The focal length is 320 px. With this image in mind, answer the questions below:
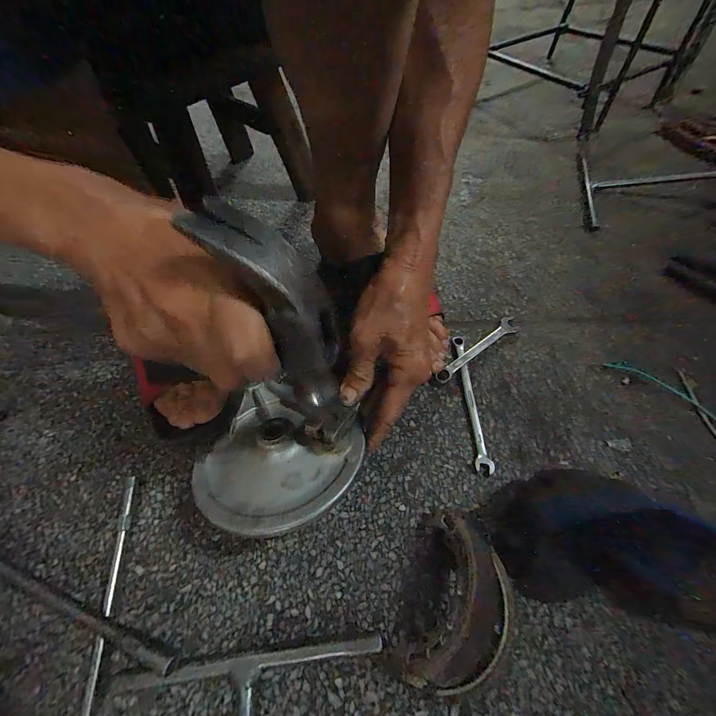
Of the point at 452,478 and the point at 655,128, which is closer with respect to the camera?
the point at 452,478

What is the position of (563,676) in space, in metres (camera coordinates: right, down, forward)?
(0.136, 0.211, 0.213)

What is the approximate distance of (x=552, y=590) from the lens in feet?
0.771

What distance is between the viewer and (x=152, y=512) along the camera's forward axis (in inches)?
10.87

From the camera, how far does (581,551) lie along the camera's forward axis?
244 millimetres

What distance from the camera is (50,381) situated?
1.147 feet

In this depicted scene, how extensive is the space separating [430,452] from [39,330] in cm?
48.7

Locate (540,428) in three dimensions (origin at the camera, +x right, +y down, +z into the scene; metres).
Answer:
(0.167, 0.065, 0.295)

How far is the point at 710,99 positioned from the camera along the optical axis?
1.324 ft

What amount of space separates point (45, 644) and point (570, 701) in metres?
0.367

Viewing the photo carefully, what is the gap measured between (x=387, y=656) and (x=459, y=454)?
15.2cm

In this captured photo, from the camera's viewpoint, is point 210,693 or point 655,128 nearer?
point 210,693

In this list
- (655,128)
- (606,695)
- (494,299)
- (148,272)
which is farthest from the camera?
(655,128)

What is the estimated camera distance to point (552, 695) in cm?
20.9

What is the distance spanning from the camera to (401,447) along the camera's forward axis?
291mm

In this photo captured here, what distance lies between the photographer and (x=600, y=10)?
0.517 metres

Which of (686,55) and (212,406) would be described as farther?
(686,55)

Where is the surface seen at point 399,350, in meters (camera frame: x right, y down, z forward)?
(0.029, -0.006, 0.225)

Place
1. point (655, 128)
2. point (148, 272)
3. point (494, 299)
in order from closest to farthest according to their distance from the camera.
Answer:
point (148, 272) < point (494, 299) < point (655, 128)

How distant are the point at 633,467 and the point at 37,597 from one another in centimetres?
48.8

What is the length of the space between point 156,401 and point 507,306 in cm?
36.6

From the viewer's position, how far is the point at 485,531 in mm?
255

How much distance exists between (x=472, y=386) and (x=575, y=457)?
0.337ft
